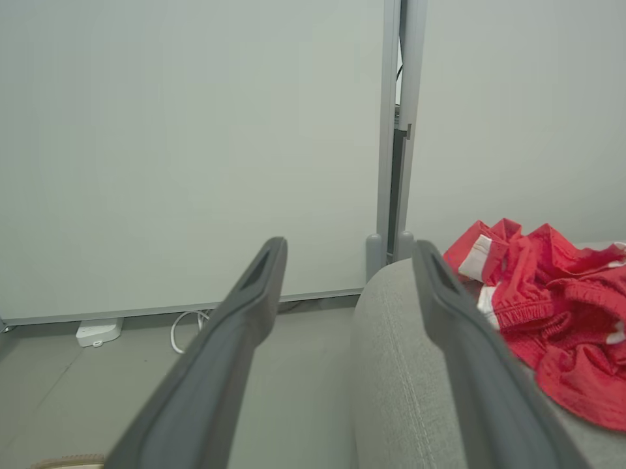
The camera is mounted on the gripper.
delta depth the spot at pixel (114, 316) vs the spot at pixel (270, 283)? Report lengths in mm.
778 mm
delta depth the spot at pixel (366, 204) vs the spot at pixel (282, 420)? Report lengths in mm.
102 mm
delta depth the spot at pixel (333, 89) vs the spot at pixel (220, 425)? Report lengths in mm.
561 mm
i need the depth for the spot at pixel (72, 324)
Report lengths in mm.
943 mm
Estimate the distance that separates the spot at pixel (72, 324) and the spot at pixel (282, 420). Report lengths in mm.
687 mm
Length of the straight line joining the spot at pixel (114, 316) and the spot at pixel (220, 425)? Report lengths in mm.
958 mm
